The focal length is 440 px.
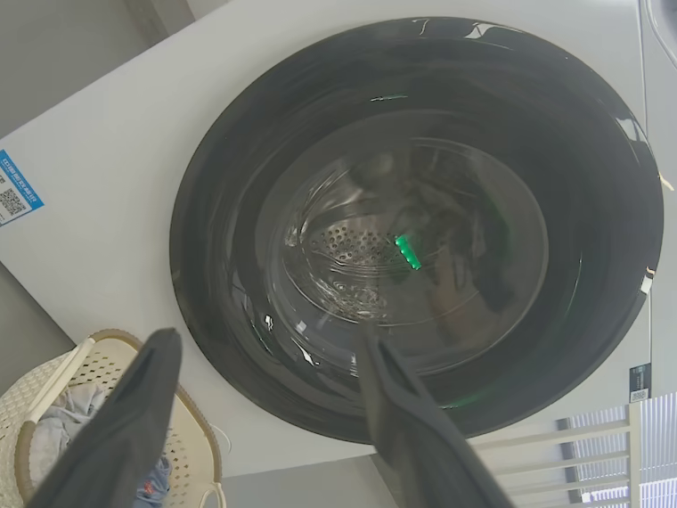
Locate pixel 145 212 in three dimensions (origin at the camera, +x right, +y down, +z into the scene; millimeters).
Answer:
(-199, -43, 433)

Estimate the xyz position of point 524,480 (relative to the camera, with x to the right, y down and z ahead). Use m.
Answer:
(0.651, 0.802, 1.632)

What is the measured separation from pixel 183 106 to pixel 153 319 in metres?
0.258

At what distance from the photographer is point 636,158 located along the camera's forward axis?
0.404 meters

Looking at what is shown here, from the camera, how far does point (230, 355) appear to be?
0.491m

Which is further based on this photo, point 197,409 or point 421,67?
point 197,409

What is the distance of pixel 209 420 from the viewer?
596mm

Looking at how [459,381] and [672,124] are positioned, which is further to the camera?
[459,381]

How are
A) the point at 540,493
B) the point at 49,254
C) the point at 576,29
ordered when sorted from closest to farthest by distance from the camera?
the point at 576,29 → the point at 49,254 → the point at 540,493

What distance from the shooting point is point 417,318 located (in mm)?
548

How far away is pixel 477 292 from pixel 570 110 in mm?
210

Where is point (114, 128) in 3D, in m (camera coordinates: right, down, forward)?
(-0.209, -0.118, 0.389)

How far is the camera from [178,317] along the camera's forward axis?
502 mm

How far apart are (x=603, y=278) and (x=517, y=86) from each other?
0.212 metres

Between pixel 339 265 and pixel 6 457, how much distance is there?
0.375 metres

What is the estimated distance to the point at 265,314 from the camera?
50.1 cm

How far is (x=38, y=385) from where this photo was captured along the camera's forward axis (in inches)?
16.06

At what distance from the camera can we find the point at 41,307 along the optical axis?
21.44 inches

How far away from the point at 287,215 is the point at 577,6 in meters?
0.290

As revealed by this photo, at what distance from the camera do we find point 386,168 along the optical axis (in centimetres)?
43.6

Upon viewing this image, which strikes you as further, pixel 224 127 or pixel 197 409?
pixel 197 409

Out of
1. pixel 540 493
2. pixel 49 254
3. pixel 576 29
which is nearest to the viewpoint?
pixel 576 29

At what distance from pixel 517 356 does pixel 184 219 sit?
381mm
